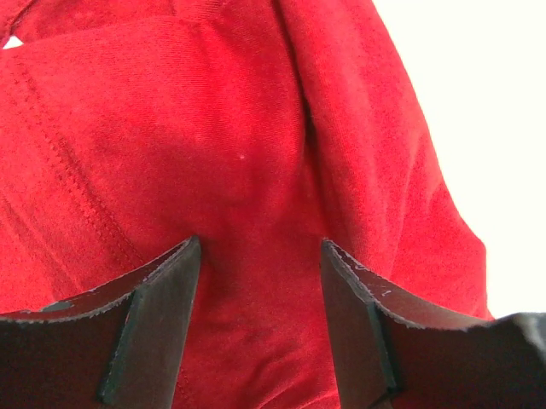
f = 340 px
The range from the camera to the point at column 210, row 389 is 16.1 cm.
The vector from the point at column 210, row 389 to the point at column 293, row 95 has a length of 14.4 cm.
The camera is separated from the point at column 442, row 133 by 18.6 cm.
